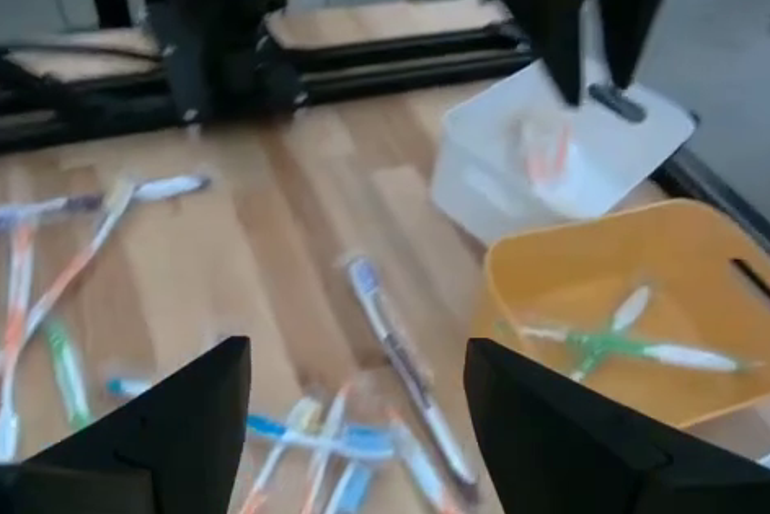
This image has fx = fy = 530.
[request] Would the gripper have to move left or right to meet the orange bin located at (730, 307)? Answer in a sentence.
[reply] Measured against the claw, the orange bin lies right.
[request] How far must the jaws travel forward to reach the level of the orange bin? Answer in a sentence.
[reply] Depth-wise, along the approach, the orange bin lies in front of the fingers by 25.1 centimeters.
